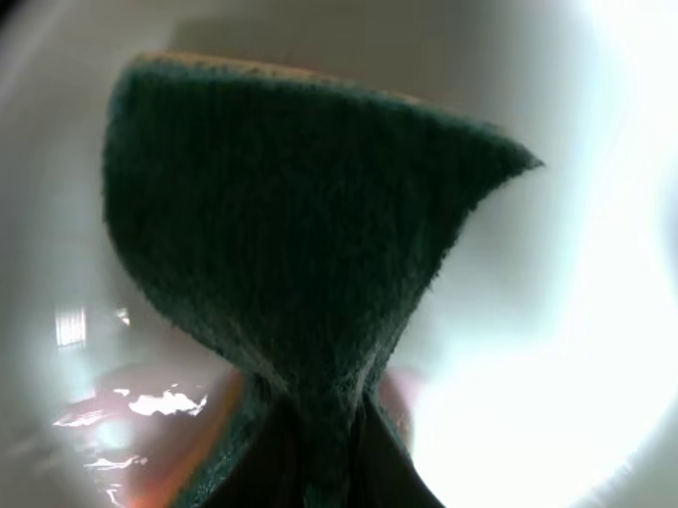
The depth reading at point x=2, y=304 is 9.2 centimeters.
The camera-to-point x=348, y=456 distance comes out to 7.7 centimeters.
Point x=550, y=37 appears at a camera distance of 9.9 centimeters.
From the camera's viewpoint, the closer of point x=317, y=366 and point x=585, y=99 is point x=317, y=366.
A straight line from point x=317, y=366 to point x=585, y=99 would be 8.4 centimeters long.
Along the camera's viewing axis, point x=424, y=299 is 10.7 centimeters out.
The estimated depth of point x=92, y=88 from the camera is 8.4 centimeters.
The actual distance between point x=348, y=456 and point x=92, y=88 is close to 8.2 centimeters.
